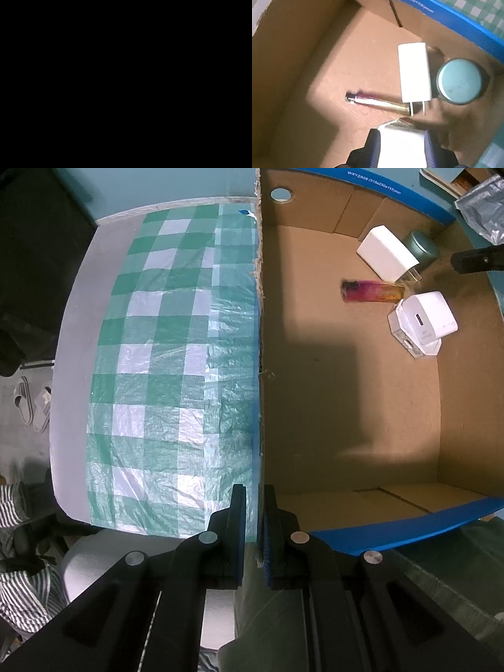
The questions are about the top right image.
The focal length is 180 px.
I'm curious how wide the round teal tin at x=458, y=81 is.
About 0.044 meters.
Check which of the flat white charger at x=414, y=72 and the purple-and-gold lighter at x=377, y=102 is farther from the camera.
The purple-and-gold lighter.
What's the distance between the round teal tin at x=458, y=81 and the flat white charger at x=414, y=72?
About 0.044 meters.
